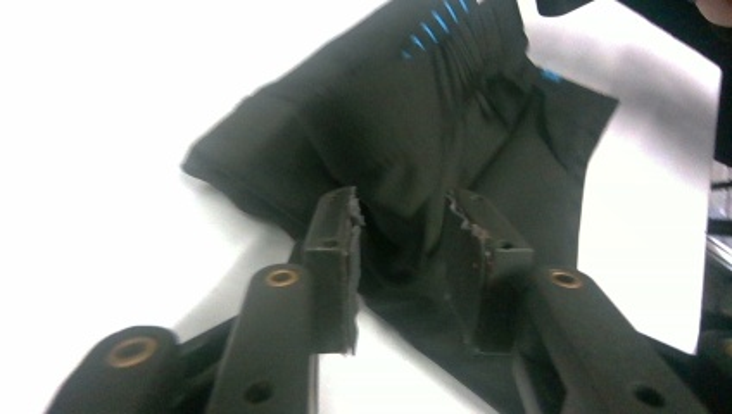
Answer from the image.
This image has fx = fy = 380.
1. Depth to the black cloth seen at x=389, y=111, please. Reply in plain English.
Somewhere near 16.3cm.
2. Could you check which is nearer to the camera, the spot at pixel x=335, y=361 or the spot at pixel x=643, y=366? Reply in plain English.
The spot at pixel x=643, y=366 is the nearer one.
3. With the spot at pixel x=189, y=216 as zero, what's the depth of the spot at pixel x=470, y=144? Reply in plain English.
The gap is 4.1cm.
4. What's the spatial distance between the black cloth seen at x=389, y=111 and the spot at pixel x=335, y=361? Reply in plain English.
roughly 10.4cm
